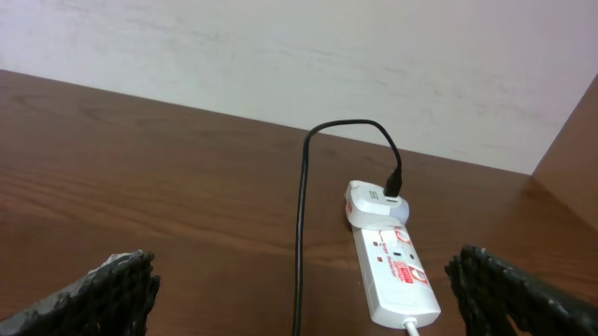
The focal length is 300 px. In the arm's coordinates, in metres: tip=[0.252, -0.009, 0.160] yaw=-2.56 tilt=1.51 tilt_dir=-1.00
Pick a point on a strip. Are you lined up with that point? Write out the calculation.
Strip: at (397, 274)
Spot straight below the gripper: below the picture
Error right in the picture: about 0.126 m
Error up in the picture: about 0.146 m
Picture right, in the arm's axes = (cos(yaw), sin(yaw)) = (cos(-2.56), sin(-2.56)) = (-0.836, -0.549)
Picture up, in the arm's axes = (-sin(yaw), cos(yaw)) = (0.549, -0.836)
Move = error right * picture right + error up * picture up = 0.126 * (-0.836, -0.549) + 0.146 * (0.549, -0.836) = (-0.025, -0.191) m
Goal = tip + move = (0.252, -0.009) + (-0.025, -0.191) = (0.227, -0.200) m
Distance to move = sqrt((-0.025)^2 + (-0.191)^2) = 0.193 m
Lined up (within 0.02 m)? 0.193 >= 0.02, so no
